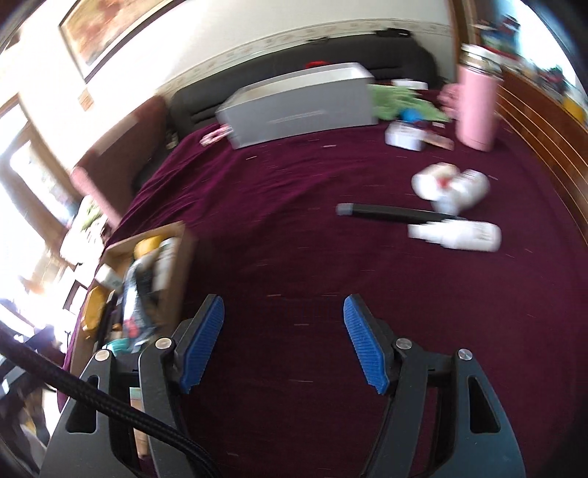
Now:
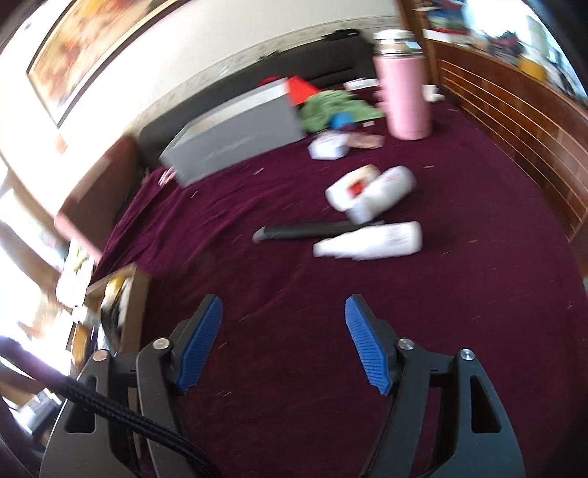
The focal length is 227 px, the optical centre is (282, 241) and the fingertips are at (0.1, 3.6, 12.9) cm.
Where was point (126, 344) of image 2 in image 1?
[164, 312]
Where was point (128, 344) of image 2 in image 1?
[167, 313]
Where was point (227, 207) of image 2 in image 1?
[297, 176]
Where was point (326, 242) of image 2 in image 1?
[419, 226]
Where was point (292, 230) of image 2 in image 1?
[382, 209]
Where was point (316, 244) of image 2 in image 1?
[410, 225]
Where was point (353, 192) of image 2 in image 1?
[440, 185]
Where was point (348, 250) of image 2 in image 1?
[439, 236]
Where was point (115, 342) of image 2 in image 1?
[150, 307]
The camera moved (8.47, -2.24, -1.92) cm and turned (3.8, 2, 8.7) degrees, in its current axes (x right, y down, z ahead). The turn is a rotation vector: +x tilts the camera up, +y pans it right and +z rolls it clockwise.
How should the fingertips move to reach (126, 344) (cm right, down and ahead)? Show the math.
Same point in image 1: (164, 312)
Lens distortion: too large to triangulate
Depth ≈ 22.4 cm
Right of the camera ≈ -20.8 cm
Down from the camera ≈ 13.7 cm
Offset = (right, down, depth) - fingertips = (-20.8, 13.7, 22.4) - (0.1, 3.6, 12.9) = (-20.9, 10.1, 9.5) cm
Between the fingers? no
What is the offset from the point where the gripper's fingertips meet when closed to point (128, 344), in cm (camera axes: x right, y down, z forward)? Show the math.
Same point in image 1: (167, 313)
Lens distortion: too large to triangulate
Depth ≈ 22.9 cm
Right of the camera ≈ -20.7 cm
Down from the camera ≈ 13.8 cm
Offset = (right, down, depth) - fingertips = (-20.7, 13.8, 22.9) - (0.1, 3.6, 12.9) = (-20.8, 10.2, 10.0) cm
Between the fingers? no
